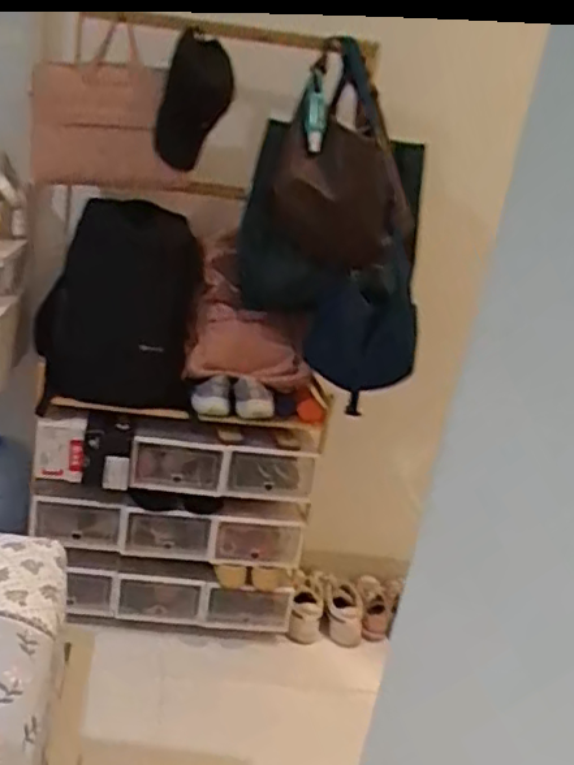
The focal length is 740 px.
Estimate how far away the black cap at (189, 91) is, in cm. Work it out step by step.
Opposite edges: (214, 38), (174, 170)
Real size ≈ 26.6 cm
Apparent size = √((214 - 174)² + (170 - 38)²) = 138 px
Distance = focal length · real size / apparent size = 740 · 26.6 / 138 = 142.6 cm
